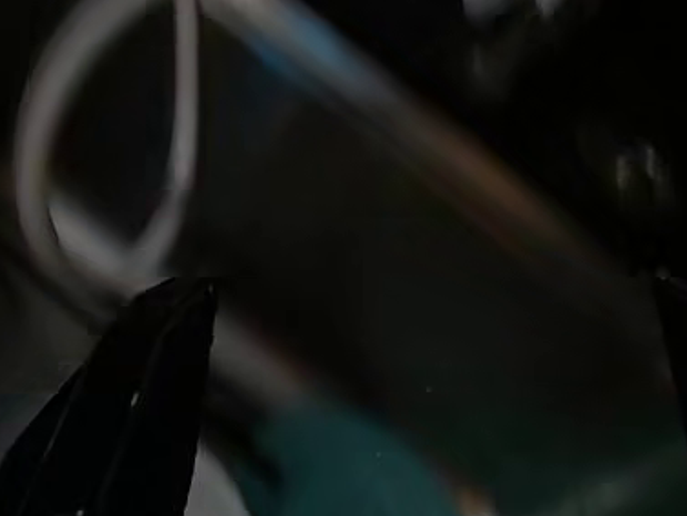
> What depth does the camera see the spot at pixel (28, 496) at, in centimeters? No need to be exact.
~7 cm
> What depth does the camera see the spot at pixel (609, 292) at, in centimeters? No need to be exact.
~38 cm
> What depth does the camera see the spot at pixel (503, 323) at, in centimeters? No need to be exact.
~40 cm
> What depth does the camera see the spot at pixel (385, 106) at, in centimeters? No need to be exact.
~37 cm
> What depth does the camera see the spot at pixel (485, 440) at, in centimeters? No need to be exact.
~44 cm
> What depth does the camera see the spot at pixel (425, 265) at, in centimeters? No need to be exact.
~40 cm
